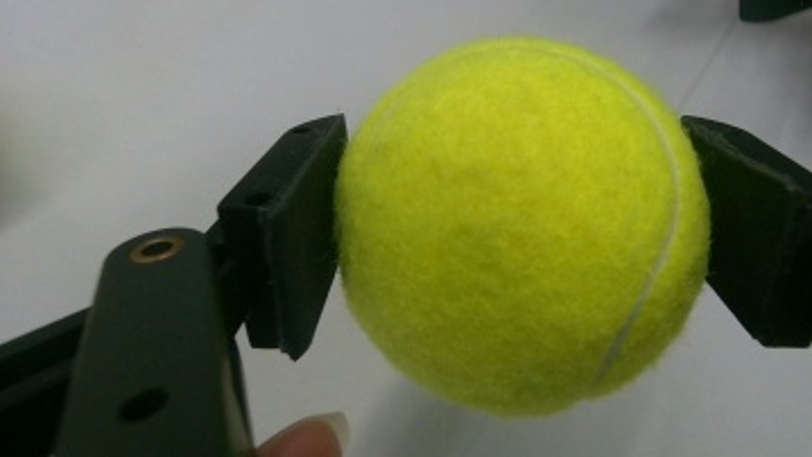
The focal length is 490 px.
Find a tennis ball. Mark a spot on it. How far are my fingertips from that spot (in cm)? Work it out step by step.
Where the fingertips would meet: at (501, 171), depth ≈ 10.8 cm
Tennis ball: at (523, 209), depth ≈ 7.8 cm
Forward = object depth − fingertip depth = 7.8 − 10.8 = -3.0 cm
Right of the fingertips ≈ 0.2 cm
Down from the fingertips ≈ 0.7 cm
Straight-line distance = √(forward² + right² + down²) = √((-3.0)² + 0.2² + 0.7²) = 3.1 cm
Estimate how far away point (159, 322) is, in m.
0.060
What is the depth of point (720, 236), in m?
0.095
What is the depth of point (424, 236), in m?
0.082
